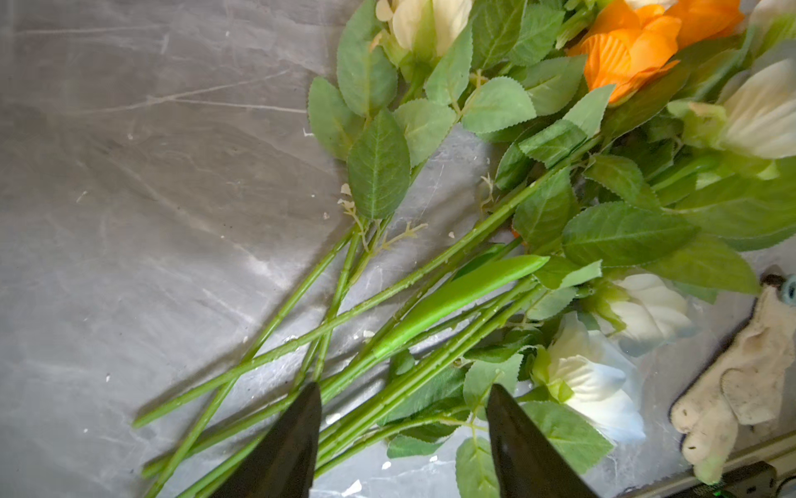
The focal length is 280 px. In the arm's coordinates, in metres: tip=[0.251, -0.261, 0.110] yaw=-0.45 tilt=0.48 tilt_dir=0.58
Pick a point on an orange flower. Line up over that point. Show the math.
Orange flower: pixel (628, 44)
Going straight down, the gripper lands at: (362, 310)
Offset right in the image ≈ 0.162 m
Offset up in the image ≈ 0.159 m
Image right, in the arm's axes = (cos(yaw), sin(yaw)) = (cos(-0.45), sin(-0.45)) = (0.900, -0.435)
Image up, in the arm's axes = (-sin(yaw), cos(yaw)) = (0.435, 0.900)
Move = offset right · image right + offset up · image up = 0.162 · (0.900, -0.435) + 0.159 · (0.435, 0.900) = (0.215, 0.073) m
New position = tip + move = (0.251, -0.261) + (0.215, 0.073) = (0.466, -0.188) m
Length of the move = √(0.215² + 0.073²) = 0.227 m
Lined up to begin with (within 0.02 m)? 0.227 ≥ 0.02, so no
